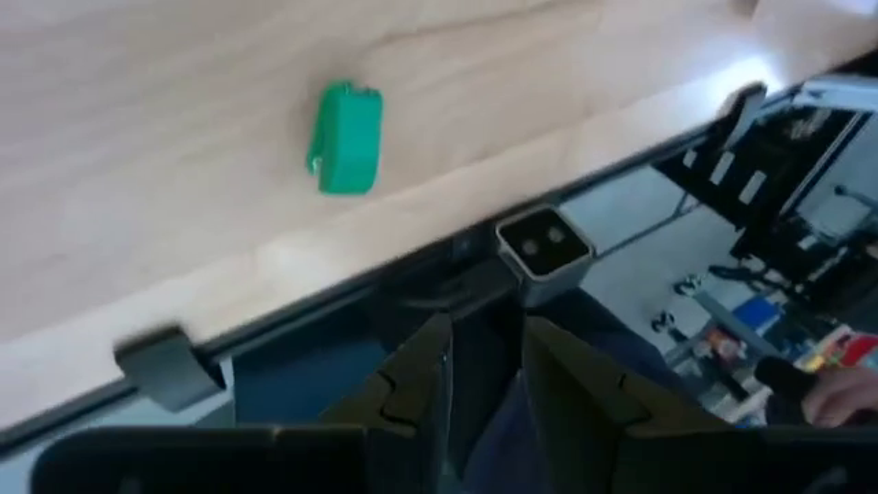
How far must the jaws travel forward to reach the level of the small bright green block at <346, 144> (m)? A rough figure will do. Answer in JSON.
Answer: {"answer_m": 0.06}
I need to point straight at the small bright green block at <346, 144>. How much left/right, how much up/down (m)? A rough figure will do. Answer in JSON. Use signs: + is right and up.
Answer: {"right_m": -0.04, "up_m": 0.04}
